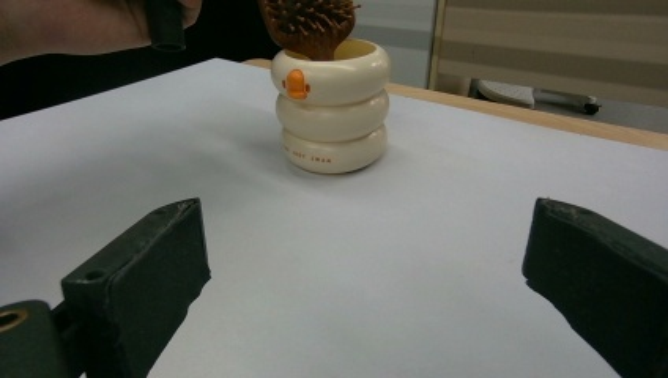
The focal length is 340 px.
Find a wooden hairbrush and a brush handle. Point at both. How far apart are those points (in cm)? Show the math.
Wooden hairbrush: pixel (309, 25), depth ≈ 28.0 cm
Brush handle: pixel (167, 38), depth ≈ 25.2 cm
Difference in the image plane ≈ 10.5 cm
Depth difference = 28.0 - 25.2 = 2.8 cm
Total distance = sqrt(difference in the image plane^2 + depth difference^2) = sqrt(10.5^2 + 2.8^2) = 10.9 cm
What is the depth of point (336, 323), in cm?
19.0
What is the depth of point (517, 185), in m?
0.289
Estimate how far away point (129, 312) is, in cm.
6.0
